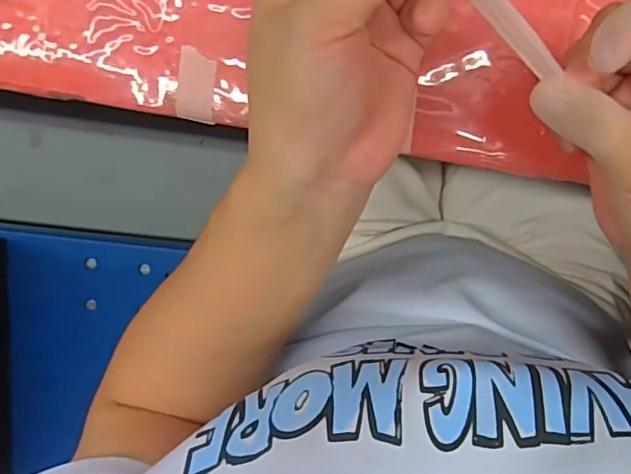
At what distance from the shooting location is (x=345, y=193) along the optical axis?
229 millimetres

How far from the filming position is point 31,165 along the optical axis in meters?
1.187

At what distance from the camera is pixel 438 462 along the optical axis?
0.196 meters

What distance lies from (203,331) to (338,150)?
12.7 centimetres

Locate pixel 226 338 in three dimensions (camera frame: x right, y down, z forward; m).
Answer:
(-0.042, 0.052, 0.282)

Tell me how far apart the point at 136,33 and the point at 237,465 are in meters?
0.220

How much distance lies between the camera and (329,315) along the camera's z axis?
0.354m

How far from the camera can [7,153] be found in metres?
1.187

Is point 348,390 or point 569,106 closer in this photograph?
point 569,106

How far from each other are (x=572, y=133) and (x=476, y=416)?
0.120m

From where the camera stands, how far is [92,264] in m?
0.938

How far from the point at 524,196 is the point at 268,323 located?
28.2cm

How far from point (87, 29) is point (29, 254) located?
0.745 m

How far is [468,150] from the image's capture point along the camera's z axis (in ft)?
0.919

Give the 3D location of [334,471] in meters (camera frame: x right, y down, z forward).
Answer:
(0.009, 0.084, 0.189)

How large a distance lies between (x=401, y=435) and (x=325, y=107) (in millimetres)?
127

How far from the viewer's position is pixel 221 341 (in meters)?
0.283

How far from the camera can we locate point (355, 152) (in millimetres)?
214

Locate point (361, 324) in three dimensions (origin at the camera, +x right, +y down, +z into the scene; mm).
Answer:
(33, 58, 347)
